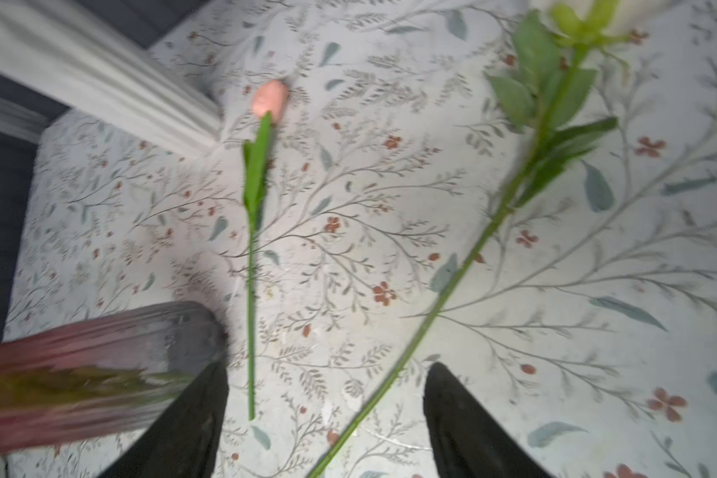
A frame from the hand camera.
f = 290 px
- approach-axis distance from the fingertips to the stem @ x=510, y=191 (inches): 5.2
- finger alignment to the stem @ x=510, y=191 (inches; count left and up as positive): -5.5, 0.2
